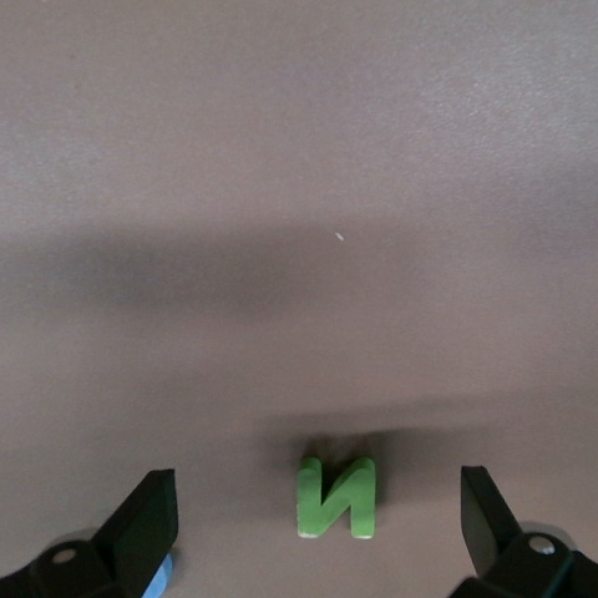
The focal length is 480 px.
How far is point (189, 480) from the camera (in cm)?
18.6
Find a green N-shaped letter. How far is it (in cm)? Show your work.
Position in the image: (351, 492)
Endpoints: (298, 497), (374, 497)
Size in pixels = 374 - 298 = 76 px
Real size ≈ 2.8 cm
Distance from the camera = focal length × real size / size in pixels = 480 × 2.8 / 76 = 17.7 cm
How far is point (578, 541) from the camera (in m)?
0.19
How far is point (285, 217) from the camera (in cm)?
16.4
